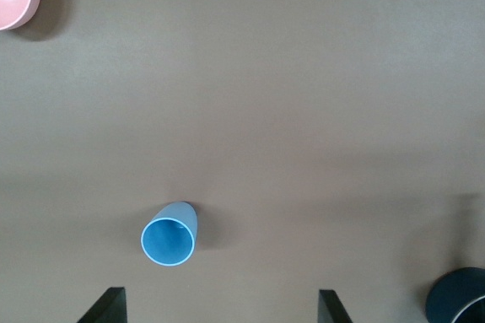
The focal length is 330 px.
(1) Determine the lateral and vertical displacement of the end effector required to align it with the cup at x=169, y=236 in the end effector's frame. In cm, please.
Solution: 12 centimetres to the left, 8 centimetres down
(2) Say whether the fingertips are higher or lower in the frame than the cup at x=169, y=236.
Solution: lower
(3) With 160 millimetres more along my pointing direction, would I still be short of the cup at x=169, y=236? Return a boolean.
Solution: true
